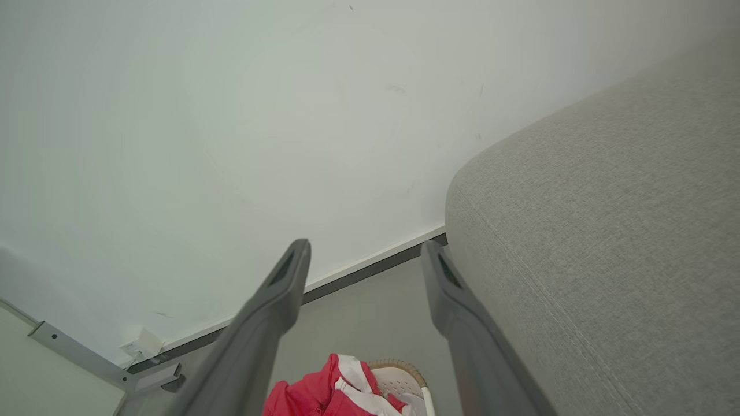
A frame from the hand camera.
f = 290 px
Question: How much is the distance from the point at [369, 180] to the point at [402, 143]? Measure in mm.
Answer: Best guess: 114 mm.

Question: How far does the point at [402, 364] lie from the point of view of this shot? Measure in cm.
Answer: Depth: 42.7 cm.

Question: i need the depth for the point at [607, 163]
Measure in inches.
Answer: Depth: 10.1 in.

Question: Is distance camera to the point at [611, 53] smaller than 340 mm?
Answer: No

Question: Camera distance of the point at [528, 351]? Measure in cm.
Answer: Roughly 23.9 cm.

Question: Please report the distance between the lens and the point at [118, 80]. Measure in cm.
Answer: I'd say 52.3 cm.

